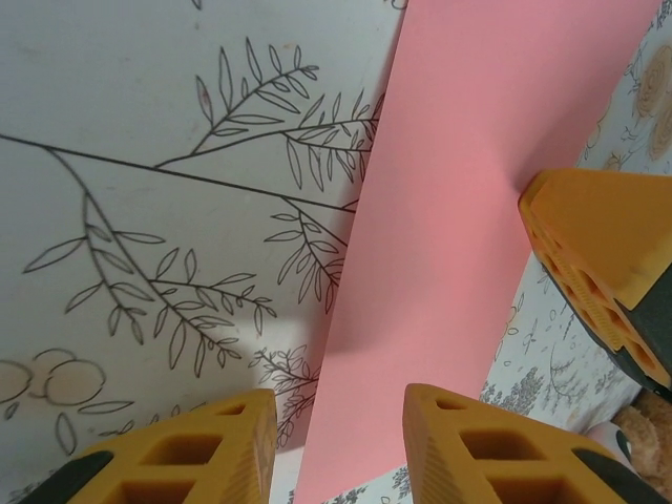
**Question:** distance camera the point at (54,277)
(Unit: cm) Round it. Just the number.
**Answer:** 6

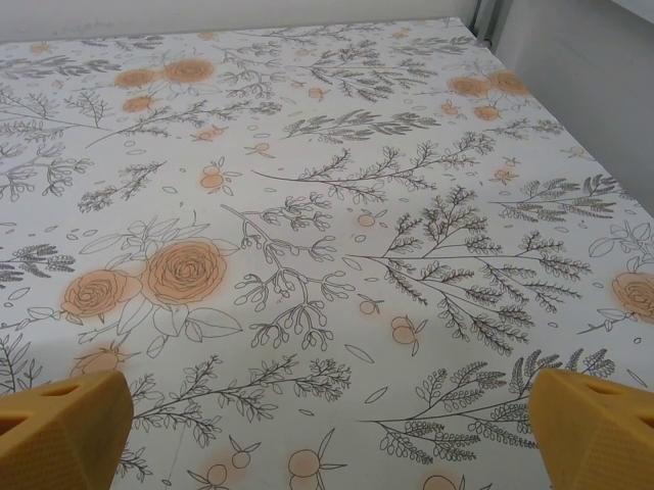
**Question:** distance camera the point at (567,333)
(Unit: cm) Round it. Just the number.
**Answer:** 18

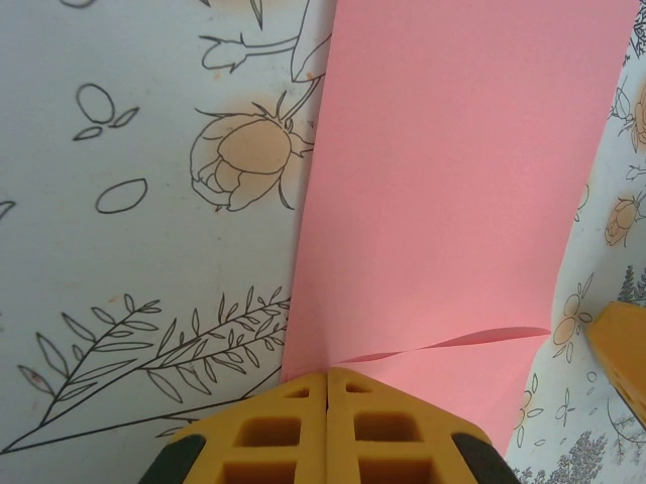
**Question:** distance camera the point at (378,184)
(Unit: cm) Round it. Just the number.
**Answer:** 9

